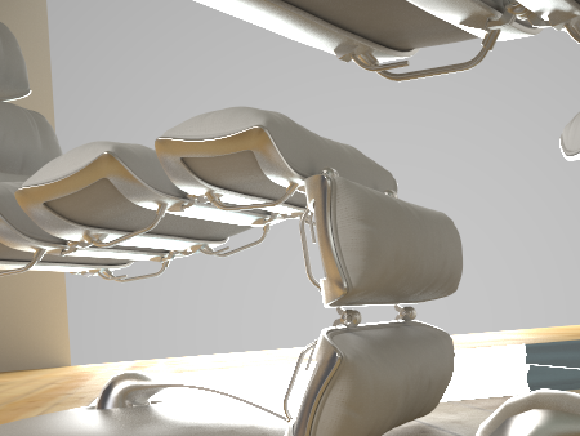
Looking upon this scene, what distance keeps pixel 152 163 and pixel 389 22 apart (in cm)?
57

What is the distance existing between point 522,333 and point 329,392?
5198 millimetres

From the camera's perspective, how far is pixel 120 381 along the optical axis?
1467mm

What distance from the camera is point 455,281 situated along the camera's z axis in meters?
1.56

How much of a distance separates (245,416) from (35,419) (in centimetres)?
26

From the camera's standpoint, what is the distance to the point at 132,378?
147 centimetres

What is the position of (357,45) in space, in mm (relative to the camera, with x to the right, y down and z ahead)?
(48, -121, 815)

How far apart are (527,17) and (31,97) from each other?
253 inches

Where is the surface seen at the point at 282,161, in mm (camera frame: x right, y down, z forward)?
(-7, -57, 1181)

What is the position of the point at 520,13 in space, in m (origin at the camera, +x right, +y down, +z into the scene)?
(0.15, -0.13, 0.75)

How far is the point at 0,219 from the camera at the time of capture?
1.26 m

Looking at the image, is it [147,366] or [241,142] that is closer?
[241,142]

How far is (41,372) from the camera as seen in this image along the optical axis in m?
5.99

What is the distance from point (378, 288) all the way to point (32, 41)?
6.10m

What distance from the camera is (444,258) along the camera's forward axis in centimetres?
143

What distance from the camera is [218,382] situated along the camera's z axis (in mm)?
3300

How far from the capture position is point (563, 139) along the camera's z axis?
1.61m

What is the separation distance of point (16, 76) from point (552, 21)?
124cm

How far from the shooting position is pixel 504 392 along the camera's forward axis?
2026mm
